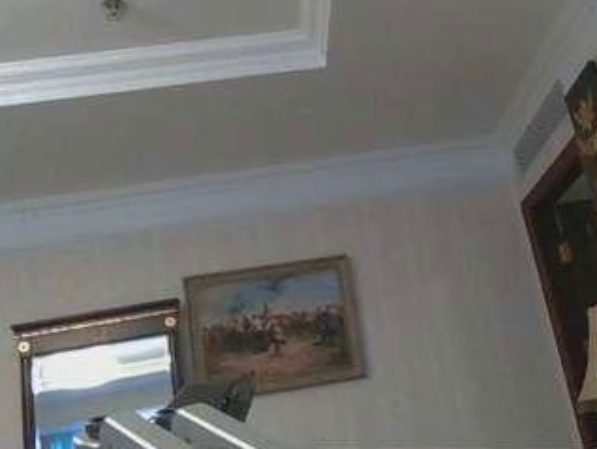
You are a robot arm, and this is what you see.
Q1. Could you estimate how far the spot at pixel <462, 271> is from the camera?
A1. 3693mm

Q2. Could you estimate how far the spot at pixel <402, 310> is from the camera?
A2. 3632mm

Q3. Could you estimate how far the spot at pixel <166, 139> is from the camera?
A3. 3366mm

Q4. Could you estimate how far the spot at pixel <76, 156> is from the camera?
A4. 3398mm

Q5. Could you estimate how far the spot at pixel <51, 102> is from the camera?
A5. 2932mm

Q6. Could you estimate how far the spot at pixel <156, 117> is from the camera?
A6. 3168mm

